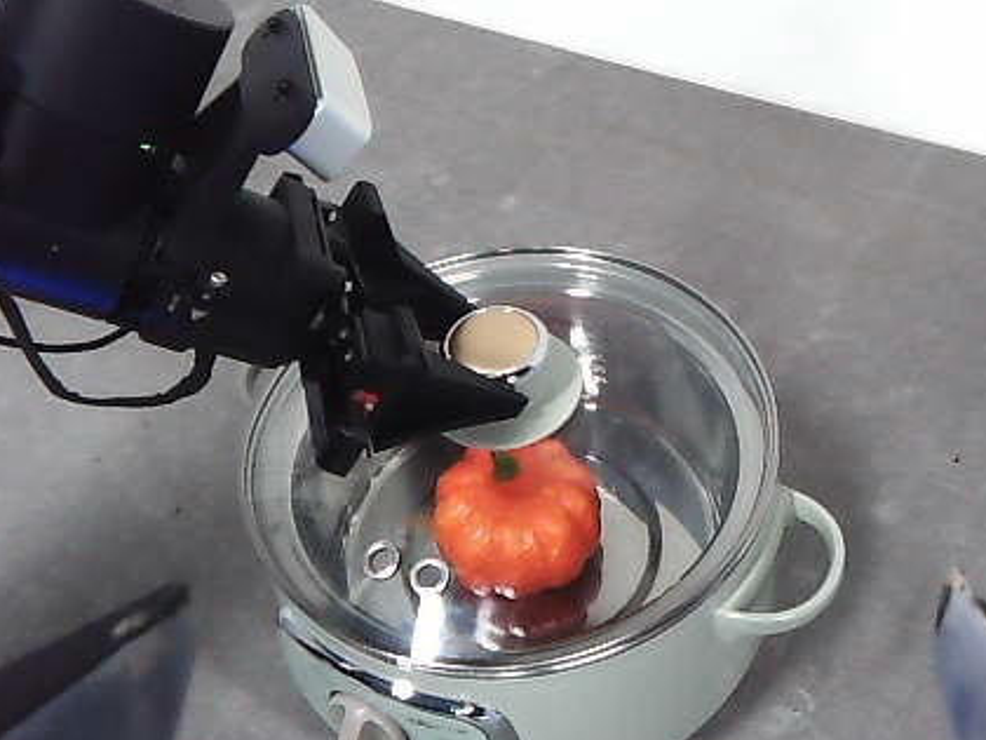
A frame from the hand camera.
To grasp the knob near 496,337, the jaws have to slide left.
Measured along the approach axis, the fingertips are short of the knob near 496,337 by 0.304 meters.
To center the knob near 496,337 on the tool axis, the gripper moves 0.030 meters to the left and 0.059 meters down.
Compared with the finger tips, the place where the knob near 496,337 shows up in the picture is higher.
